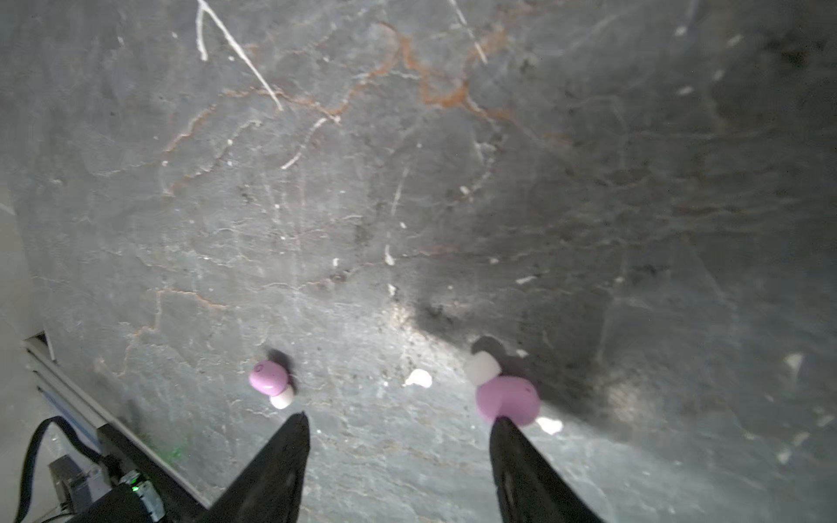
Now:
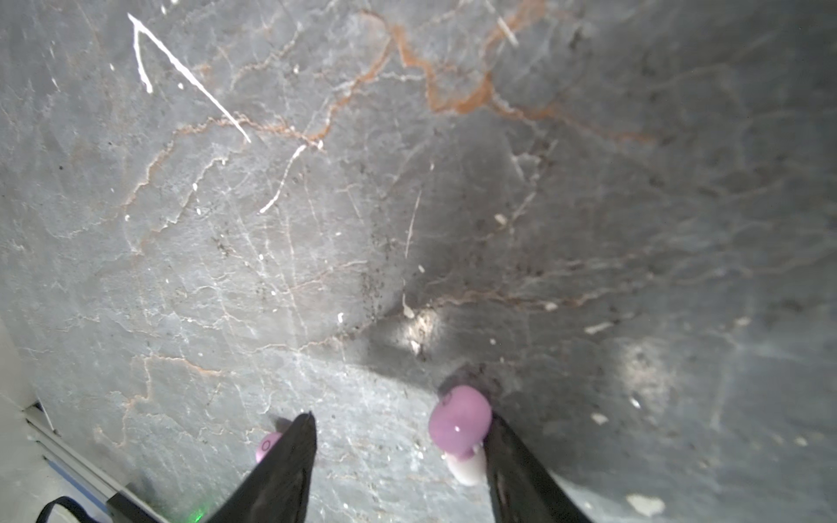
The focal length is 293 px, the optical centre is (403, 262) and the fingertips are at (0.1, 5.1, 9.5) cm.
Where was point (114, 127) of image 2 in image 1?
[168, 84]
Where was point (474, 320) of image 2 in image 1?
[438, 269]
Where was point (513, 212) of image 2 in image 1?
[473, 186]
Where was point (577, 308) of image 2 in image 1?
[512, 263]
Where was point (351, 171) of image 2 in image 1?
[358, 142]
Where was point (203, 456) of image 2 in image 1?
[197, 386]
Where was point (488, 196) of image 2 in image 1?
[457, 172]
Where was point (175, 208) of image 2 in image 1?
[209, 159]
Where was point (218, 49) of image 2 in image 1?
[267, 34]
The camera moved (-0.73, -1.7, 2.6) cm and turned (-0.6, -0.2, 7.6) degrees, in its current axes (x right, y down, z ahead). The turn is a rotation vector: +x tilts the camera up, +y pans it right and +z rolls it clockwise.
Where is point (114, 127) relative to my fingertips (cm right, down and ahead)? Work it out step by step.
In image 1: (168, 84)
Lens distortion: small
Corrected for the turn = (168, 84) rotated by (0.6, 0.2, -7.6) degrees = (147, 113)
Disparity in x = 147 − 114 = 33 px
Pixels from centre = 147 − 403 = -256 px
Depth = (focal length × move right − pixels from centre × move ahead) ÷ disparity = (293 × (-0.73) − (-256) × 2.6) ÷ 33 = (-213.89 − (-665.6)) ÷ 33 = 451.71 ÷ 33 = 13.7 cm
Right of the camera ≈ -13.5 cm
Down from the camera ≈ -5.9 cm
From the fingertips = (right, down, depth) − fingertips = (-13.5, -5.9, 13.7) − (0.1, 5.1, 9.5) = (-13.6, -11.0, 4.2) cm
Would closing now pinch that exact spot? no
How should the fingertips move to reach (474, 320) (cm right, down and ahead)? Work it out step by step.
In image 1: (438, 269)
Lens distortion: small
Corrected for the turn = (438, 269) rotated by (0.6, 0.2, -7.6) degrees = (439, 261)
Disparity in y = 261 − 320 = -59 px
Pixels from centre = 261 − 262 = -1 px
Depth = (focal length × move down − pixels from centre × move ahead) ÷ disparity = (293 × (-1.7) − (-1) × 2.6) ÷ (-59) = (-498.1 − (-2.6)) ÷ (-59) = -495.5 ÷ (-59) = 8.4 cm
Right of the camera ≈ 2.0 cm
Down from the camera ≈ 1.5 cm
From the fingertips = (right, down, depth) − fingertips = (2.0, 1.5, 8.4) − (0.1, 5.1, 9.5) = (1.9, -3.6, -1.1) cm
Would closing now pinch that exact spot? no
